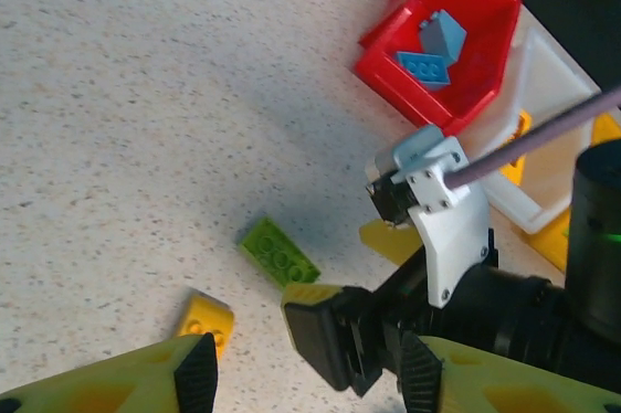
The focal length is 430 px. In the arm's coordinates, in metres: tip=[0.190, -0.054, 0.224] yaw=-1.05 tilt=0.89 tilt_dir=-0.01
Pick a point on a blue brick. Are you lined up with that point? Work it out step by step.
Blue brick: pixel (442, 35)
Spot straight below the gripper: (133, 328)
Offset right in the picture ≈ 0.267 m
Offset up in the picture ≈ 0.289 m
Picture right, in the arm's axes = (cos(yaw), sin(yaw)) = (cos(-1.05), sin(-1.05)) = (0.498, -0.867)
Picture up, in the arm's axes = (-sin(yaw), cos(yaw)) = (0.867, 0.498)
Move = offset right * picture right + offset up * picture up = 0.267 * (0.498, -0.867) + 0.289 * (0.867, 0.498) = (0.384, -0.088) m
New position = tip + move = (0.190, -0.054) + (0.384, -0.088) = (0.574, -0.142) m
Distance to move = sqrt(0.384^2 + (-0.088)^2) = 0.394 m
Lined up (within 0.02 m)? 0.394 >= 0.02, so no
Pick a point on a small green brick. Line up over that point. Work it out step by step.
Small green brick: pixel (265, 244)
Spot straight below the gripper: (133, 328)
Offset right in the picture ≈ 0.085 m
Offset up in the picture ≈ 0.061 m
Picture right, in the arm's axes = (cos(yaw), sin(yaw)) = (cos(-1.05), sin(-1.05)) = (0.498, -0.867)
Picture up, in the arm's axes = (-sin(yaw), cos(yaw)) = (0.867, 0.498)
Move = offset right * picture right + offset up * picture up = 0.085 * (0.498, -0.867) + 0.061 * (0.867, 0.498) = (0.095, -0.043) m
New position = tip + move = (0.190, -0.054) + (0.095, -0.043) = (0.285, -0.097) m
Distance to move = sqrt(0.095^2 + (-0.043)^2) = 0.104 m
Already lined up (within 0.02 m)? 0.104 >= 0.02, so no
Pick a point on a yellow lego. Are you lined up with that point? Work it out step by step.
Yellow lego: pixel (204, 316)
Spot straight below the gripper: (133, 328)
Offset right in the picture ≈ 0.040 m
Offset up in the picture ≈ 0.008 m
Picture right, in the arm's axes = (cos(yaw), sin(yaw)) = (cos(-1.05), sin(-1.05)) = (0.498, -0.867)
Picture up, in the arm's axes = (-sin(yaw), cos(yaw)) = (0.867, 0.498)
Move = offset right * picture right + offset up * picture up = 0.040 * (0.498, -0.867) + 0.008 * (0.867, 0.498) = (0.027, -0.031) m
New position = tip + move = (0.190, -0.054) + (0.027, -0.031) = (0.217, -0.085) m
Distance to move = sqrt(0.027^2 + (-0.031)^2) = 0.041 m
Lined up (within 0.02 m)? 0.041 >= 0.02, so no
